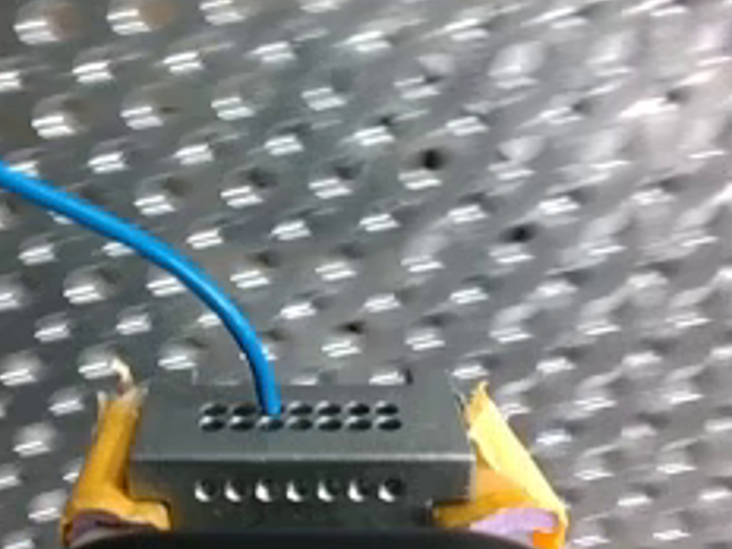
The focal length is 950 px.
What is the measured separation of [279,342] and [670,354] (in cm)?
9.4

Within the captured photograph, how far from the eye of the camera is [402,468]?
12.1 centimetres

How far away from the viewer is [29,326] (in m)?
0.225

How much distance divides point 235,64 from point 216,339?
0.217ft

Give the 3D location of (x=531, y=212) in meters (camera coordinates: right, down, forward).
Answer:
(0.037, -0.014, 0.220)

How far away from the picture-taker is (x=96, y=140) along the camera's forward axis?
21.0cm

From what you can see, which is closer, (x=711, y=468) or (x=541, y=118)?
(x=541, y=118)

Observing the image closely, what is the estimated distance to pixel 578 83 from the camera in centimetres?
21.0

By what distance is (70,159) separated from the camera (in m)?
0.211

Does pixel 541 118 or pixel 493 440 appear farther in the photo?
pixel 541 118

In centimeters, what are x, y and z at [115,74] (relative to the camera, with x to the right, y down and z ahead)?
(-5.5, -4.4, 20.5)

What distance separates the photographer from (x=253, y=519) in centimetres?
12.2

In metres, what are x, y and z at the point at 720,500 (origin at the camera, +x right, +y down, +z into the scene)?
(0.090, 0.058, 0.251)

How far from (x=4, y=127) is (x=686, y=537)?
7.80 inches

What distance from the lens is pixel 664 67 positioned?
0.688ft

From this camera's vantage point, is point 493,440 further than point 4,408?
No

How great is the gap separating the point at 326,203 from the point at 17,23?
0.078 metres

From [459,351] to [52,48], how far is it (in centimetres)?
11.7

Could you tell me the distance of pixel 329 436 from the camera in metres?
0.124

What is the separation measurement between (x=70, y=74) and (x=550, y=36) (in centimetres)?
10.3

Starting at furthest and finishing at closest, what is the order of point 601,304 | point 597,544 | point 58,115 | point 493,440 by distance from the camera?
point 597,544
point 601,304
point 58,115
point 493,440

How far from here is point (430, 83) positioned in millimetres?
209

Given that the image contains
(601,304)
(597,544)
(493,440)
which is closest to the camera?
(493,440)
